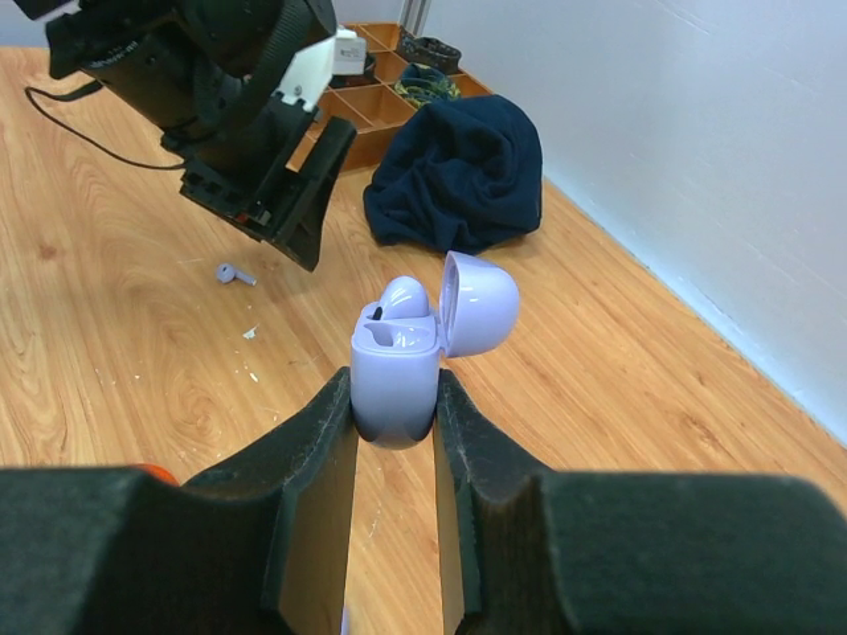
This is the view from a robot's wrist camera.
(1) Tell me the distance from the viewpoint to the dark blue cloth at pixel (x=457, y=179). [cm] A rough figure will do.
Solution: around 52 centimetres
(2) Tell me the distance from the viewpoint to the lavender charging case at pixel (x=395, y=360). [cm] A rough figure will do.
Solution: around 11 centimetres
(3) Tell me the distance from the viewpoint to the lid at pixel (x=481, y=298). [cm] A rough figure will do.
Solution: around 11 centimetres
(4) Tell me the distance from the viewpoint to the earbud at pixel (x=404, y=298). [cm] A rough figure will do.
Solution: around 13 centimetres
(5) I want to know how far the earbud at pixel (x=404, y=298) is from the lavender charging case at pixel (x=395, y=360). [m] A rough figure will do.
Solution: around 0.03 metres
